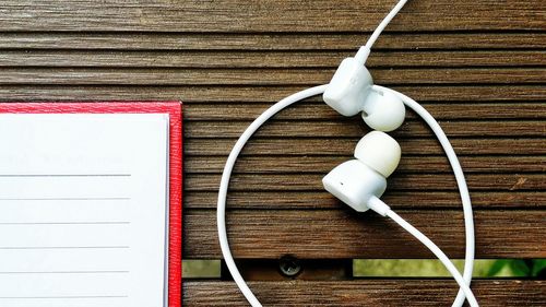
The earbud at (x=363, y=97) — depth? Its depth is about 0.313 m.
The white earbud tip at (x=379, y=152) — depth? Its depth is about 0.307 m.
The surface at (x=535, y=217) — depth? Its depth is about 0.324 m.
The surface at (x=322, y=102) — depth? Its depth is about 0.324 m.
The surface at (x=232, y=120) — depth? Its depth is about 0.323 m.
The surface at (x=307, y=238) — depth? Its depth is about 0.321 m.
